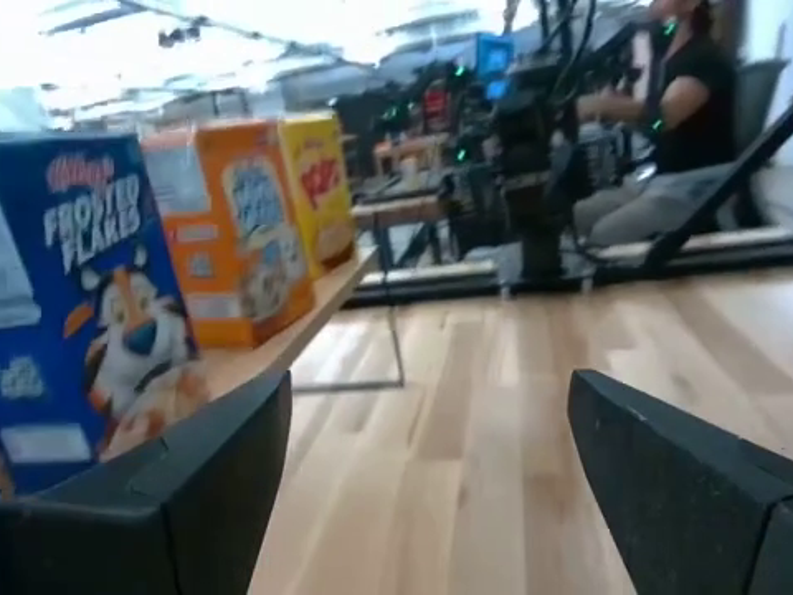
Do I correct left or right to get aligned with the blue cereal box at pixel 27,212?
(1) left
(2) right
(1)
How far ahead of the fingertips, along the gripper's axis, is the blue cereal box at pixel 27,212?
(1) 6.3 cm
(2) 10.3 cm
(1)
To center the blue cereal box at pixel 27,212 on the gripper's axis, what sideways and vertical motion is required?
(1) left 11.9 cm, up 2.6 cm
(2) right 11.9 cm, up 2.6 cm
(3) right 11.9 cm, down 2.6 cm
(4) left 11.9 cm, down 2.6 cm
(1)
